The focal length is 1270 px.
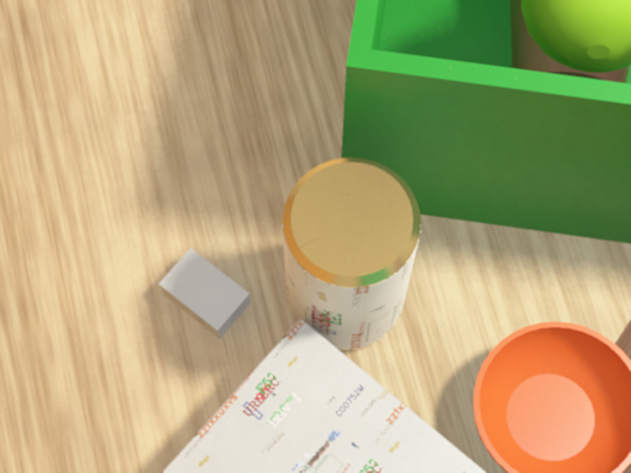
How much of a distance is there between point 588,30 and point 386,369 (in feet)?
0.70

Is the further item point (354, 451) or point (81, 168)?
point (81, 168)

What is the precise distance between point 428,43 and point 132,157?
0.19m

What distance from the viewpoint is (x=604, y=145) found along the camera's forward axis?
612 millimetres

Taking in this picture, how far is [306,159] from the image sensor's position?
0.74 meters

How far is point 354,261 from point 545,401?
0.539ft

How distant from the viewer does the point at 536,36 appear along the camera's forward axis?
0.64m

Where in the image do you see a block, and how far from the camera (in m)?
(205, 293), 0.697 m

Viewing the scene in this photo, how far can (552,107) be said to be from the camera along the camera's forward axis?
583 mm

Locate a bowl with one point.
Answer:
[555, 401]

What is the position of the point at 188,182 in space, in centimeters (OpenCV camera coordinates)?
(-7.4, -3.1, 73.9)

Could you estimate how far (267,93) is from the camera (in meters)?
0.76

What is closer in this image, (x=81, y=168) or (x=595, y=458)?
(x=595, y=458)

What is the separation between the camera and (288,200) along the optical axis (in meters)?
0.61

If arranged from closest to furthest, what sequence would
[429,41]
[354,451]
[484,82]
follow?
[484,82] < [354,451] < [429,41]

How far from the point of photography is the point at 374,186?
60.7cm

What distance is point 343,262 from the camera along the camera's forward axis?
594 mm

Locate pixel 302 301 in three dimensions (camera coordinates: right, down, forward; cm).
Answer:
(-0.7, 3.3, 64.9)

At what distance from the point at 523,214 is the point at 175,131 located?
0.686 ft
